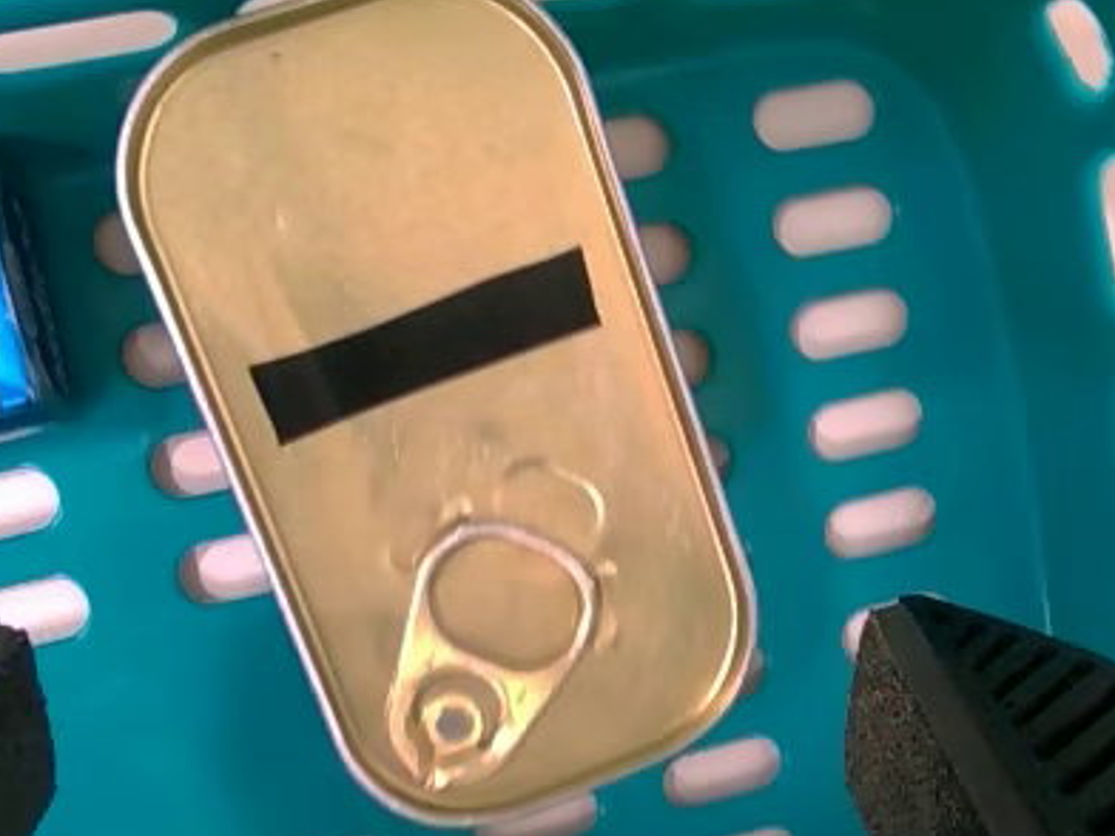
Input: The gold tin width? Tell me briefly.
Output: Close to 5.6 cm.
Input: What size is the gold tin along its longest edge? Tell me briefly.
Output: Around 10.0 cm, longest side.
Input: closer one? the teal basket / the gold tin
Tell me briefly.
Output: the gold tin
